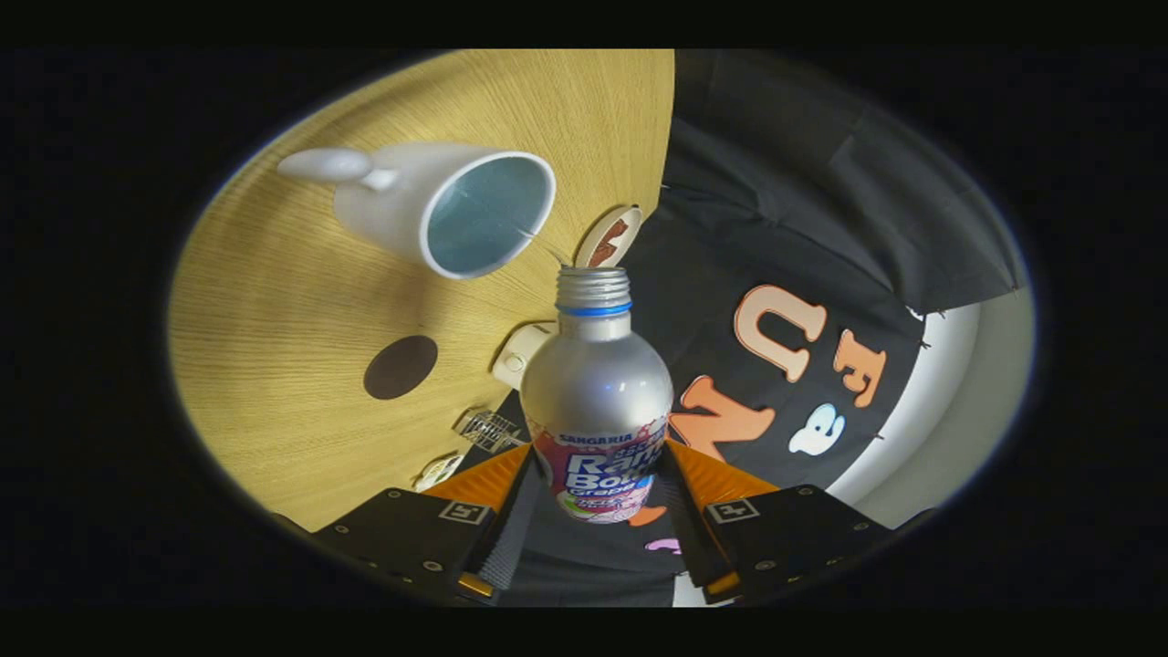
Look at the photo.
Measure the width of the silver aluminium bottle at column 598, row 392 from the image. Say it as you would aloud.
six centimetres
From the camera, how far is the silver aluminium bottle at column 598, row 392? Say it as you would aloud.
ten centimetres
